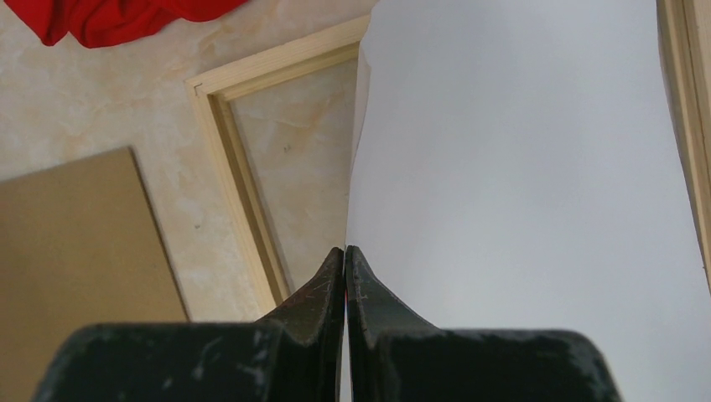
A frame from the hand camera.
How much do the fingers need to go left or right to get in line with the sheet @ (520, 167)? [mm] 117 mm right
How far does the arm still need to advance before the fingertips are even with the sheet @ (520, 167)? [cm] 9.7 cm
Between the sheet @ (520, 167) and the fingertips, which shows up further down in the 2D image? the fingertips
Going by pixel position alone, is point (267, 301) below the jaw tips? yes
